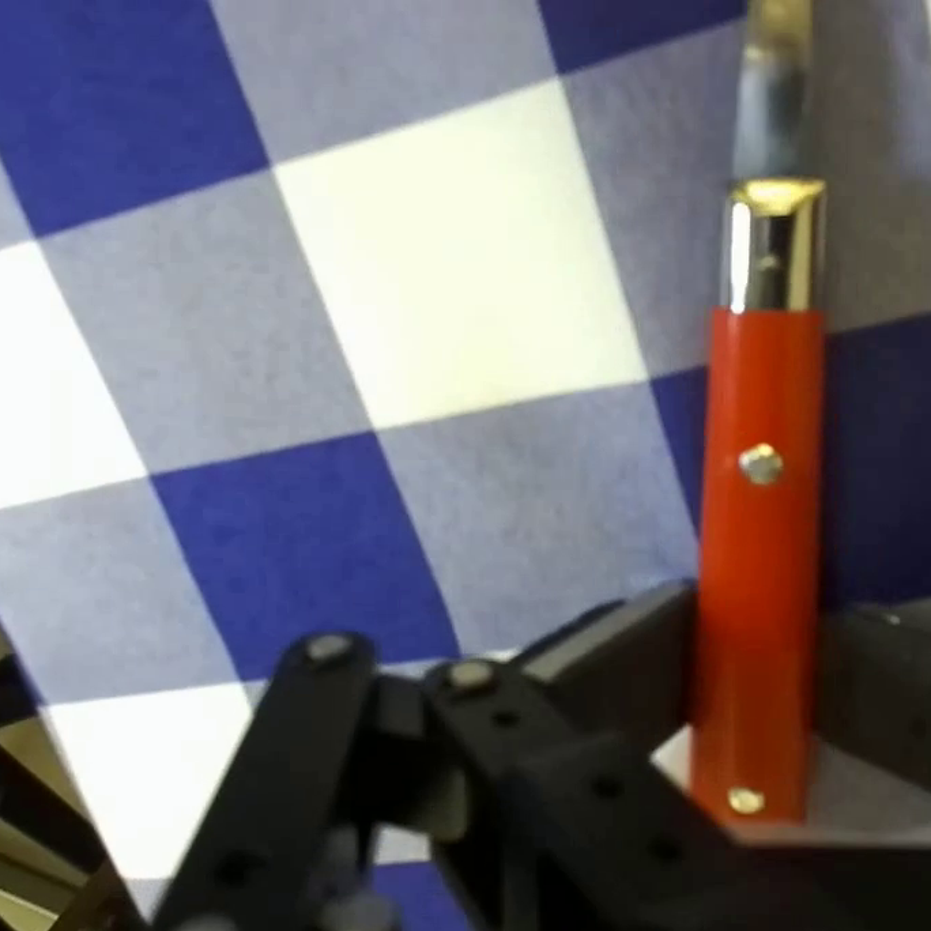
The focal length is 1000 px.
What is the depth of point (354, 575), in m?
0.169
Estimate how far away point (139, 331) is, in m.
0.160
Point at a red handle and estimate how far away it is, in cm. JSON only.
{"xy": [765, 362], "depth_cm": 13.0}
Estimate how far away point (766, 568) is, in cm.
13.6
